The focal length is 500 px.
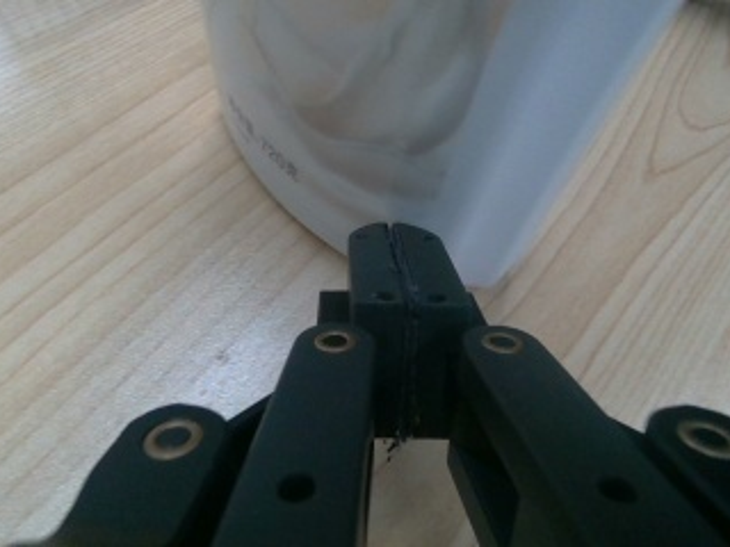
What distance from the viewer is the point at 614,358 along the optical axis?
129mm

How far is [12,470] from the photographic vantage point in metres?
0.104

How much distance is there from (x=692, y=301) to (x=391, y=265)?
99mm

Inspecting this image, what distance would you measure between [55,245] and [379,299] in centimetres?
9.4

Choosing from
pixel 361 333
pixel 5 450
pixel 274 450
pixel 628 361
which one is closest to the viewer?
pixel 274 450

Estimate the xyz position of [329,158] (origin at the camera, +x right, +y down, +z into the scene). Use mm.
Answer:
(-8, -24, 105)

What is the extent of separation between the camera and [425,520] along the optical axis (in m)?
0.109

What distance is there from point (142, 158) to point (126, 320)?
0.161 ft

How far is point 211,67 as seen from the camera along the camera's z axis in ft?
0.518

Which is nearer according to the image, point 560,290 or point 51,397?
point 51,397

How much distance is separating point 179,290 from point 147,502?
81mm

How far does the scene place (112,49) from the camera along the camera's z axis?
0.515 ft

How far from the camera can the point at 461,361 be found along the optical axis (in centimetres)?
7.6

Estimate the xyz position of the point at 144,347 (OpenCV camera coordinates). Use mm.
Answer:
(-53, 18, 118)

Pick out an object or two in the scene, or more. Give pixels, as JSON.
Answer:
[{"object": "bottle", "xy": [388, 117]}]

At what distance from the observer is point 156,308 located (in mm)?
122

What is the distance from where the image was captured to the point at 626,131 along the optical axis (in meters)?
0.164

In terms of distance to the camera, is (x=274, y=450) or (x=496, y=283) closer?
(x=274, y=450)
